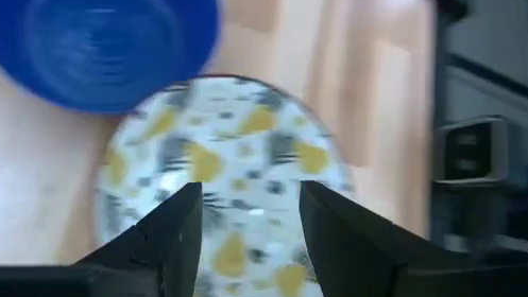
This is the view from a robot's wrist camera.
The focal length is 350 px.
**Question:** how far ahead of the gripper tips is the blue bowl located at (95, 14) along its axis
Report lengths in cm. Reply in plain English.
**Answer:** For the fingertips to be even with the blue bowl located at (95, 14), the arm must advance 13.1 cm.

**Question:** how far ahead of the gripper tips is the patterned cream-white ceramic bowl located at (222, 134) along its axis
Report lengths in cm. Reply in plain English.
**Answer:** For the fingertips to be even with the patterned cream-white ceramic bowl located at (222, 134), the arm must advance 8.3 cm.

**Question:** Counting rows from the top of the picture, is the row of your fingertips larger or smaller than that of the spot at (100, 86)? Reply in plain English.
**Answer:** The row number is larger for the fingertips.

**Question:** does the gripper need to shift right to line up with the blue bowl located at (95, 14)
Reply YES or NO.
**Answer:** NO

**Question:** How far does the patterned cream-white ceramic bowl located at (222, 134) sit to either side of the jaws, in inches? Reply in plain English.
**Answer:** Lining my fingers up with the patterned cream-white ceramic bowl located at (222, 134) takes a sideways move of 0.4 in to the left.

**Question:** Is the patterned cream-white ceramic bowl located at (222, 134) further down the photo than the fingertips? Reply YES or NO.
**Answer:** NO.

